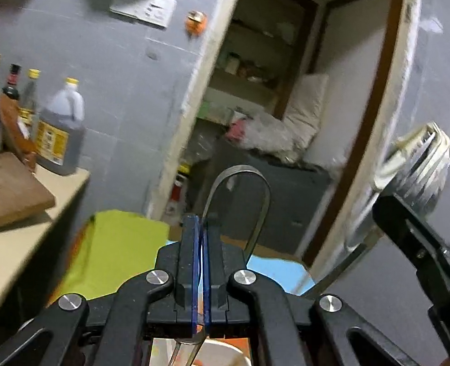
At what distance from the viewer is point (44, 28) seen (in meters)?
0.584

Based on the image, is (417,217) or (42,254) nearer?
(417,217)

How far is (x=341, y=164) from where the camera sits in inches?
50.99

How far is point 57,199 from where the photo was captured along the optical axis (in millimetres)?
548

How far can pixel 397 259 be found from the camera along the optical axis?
0.862m

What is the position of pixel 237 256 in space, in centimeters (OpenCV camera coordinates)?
(0.5, 2.6, 9.6)

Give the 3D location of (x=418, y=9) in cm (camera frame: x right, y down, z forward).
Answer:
(84.0, -67.1, 78.5)

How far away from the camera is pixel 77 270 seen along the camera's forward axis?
1.271 ft

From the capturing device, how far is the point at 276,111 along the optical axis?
2.078m

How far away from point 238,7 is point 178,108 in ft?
5.101

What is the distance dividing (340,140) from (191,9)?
1.069m

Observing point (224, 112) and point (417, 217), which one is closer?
point (417, 217)

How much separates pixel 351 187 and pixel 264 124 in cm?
58.3

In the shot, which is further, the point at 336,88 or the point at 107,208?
the point at 336,88

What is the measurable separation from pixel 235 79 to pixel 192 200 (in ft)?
3.171

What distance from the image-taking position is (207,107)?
1.960 meters

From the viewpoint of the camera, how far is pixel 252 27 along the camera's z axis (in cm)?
187.0

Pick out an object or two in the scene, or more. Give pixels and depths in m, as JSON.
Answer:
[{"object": "looped steel utensil", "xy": [240, 193], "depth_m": 1.284}]
